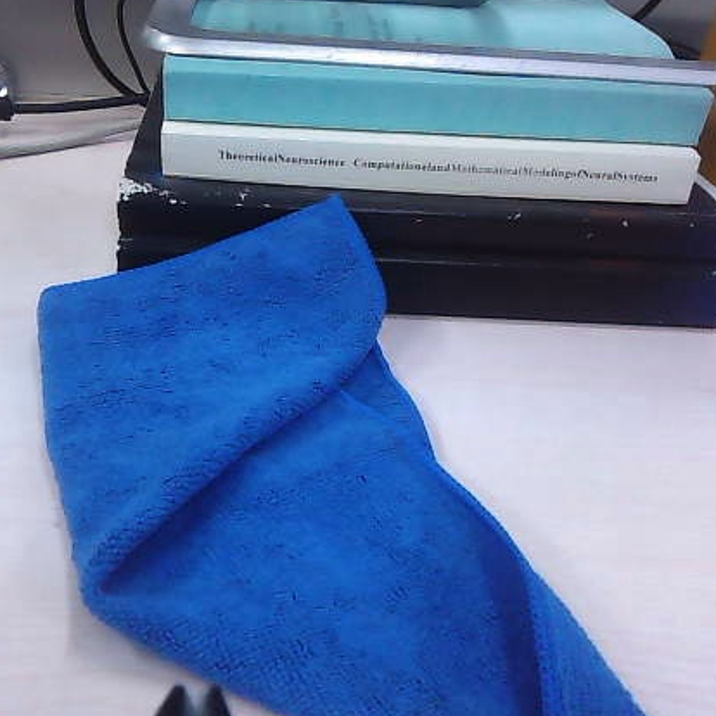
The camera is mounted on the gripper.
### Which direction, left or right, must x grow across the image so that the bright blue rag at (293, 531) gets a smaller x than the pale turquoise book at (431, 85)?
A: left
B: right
B

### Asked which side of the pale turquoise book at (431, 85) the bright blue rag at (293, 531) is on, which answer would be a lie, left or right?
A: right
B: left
A

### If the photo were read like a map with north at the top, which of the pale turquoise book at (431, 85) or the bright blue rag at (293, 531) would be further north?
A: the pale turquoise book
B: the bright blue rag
A

